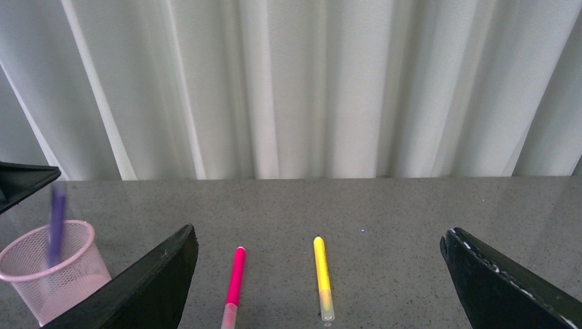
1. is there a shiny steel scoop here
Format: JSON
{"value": false}
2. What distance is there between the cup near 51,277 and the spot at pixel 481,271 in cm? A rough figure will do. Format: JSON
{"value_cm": 38}
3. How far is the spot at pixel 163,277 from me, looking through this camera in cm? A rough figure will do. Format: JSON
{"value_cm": 7}
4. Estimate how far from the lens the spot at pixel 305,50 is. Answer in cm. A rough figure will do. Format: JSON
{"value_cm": 46}
